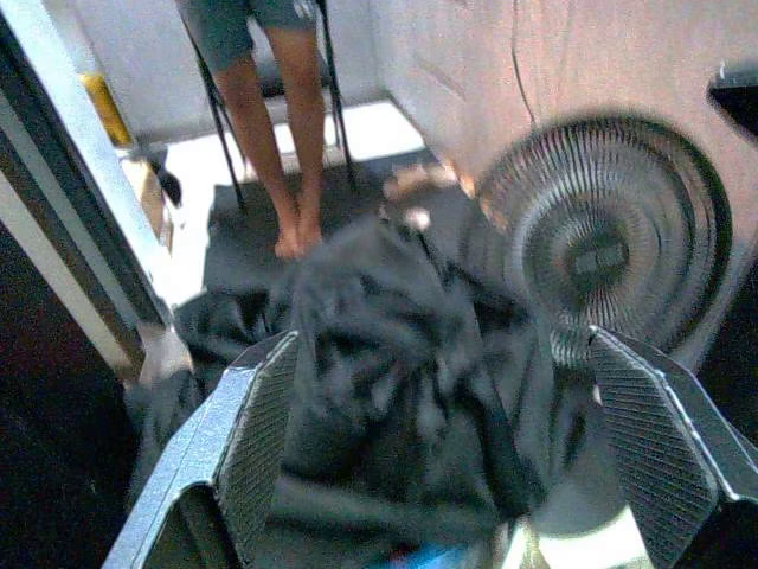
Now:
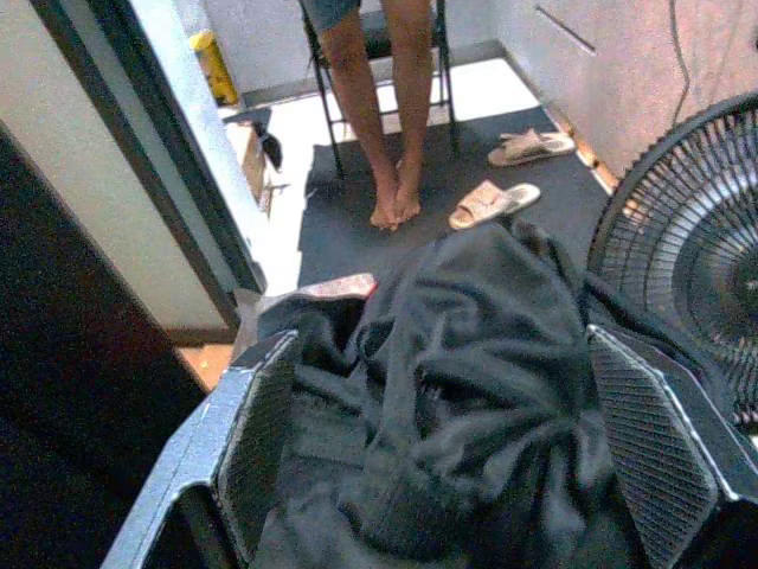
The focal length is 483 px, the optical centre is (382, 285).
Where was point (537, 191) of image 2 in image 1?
[425, 216]
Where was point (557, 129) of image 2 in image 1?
[441, 165]
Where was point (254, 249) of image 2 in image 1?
[156, 284]
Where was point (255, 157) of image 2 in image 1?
[152, 193]
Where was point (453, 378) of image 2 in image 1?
[343, 334]
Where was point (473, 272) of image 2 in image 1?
[358, 257]
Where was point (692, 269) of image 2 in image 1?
[535, 256]
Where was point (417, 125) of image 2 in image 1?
[314, 160]
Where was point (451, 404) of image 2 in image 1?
[344, 353]
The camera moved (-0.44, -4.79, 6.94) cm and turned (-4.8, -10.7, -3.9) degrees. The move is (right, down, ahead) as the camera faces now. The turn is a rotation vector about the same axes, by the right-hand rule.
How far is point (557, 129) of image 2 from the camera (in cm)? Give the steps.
Same point in image 1: (441, 165)
Lens distortion: small
With the camera's turn undone = (441, 165) rotated by (4.8, 10.7, 3.9) degrees = (549, 122)
Disparity in x = 549 - 557 = -8 px, too small to triangulate
Estimated depth ≈ 159.5 cm
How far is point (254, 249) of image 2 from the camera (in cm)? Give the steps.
Same point in image 1: (156, 284)
Lens distortion: small
With the camera's turn undone = (156, 284) rotated by (4.8, 10.7, 3.9) degrees = (259, 233)
Disparity in y = 233 - 249 = -16 px
Pixels from centre = 233 - 285 = -52 px
Depth = (focal length · move down - pixels from centre · move ahead) / disparity = (483 · (-4.79) - (-52) · 6.94) / (-16) = (-2313.57 - (-360.88)) / (-16) = -1952.69 / (-16) = 122.0 cm
